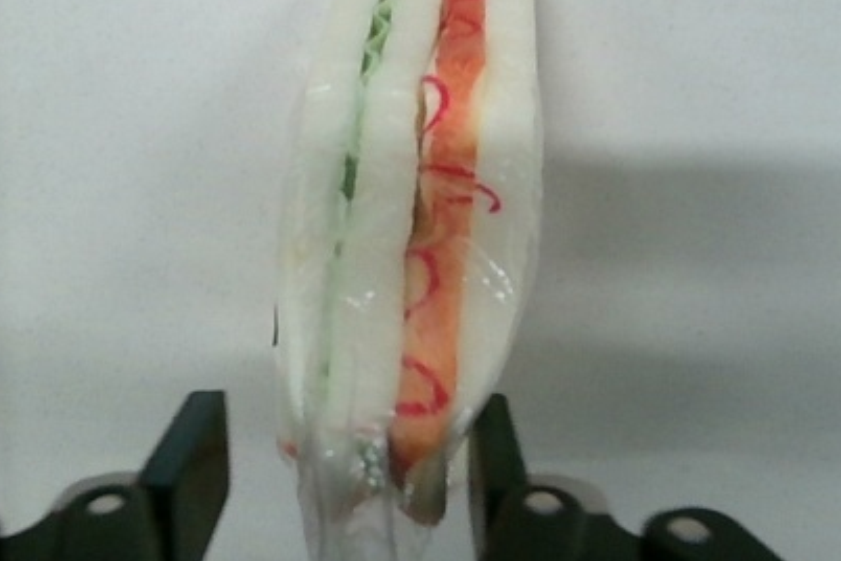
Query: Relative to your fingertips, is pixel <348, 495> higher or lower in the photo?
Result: Pixel <348, 495> is lower in the photo.
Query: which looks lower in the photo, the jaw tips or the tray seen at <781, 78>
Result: In the photo, the jaw tips appear lower than the tray seen at <781, 78>.
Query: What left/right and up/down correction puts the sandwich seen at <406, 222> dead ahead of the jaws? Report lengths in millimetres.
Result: That's 11 mm right and 44 mm up.
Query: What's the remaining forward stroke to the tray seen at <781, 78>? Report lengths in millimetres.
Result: Around 68 mm forward.
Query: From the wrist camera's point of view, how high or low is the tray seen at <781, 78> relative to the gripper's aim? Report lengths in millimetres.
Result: Offset is 67 mm up.
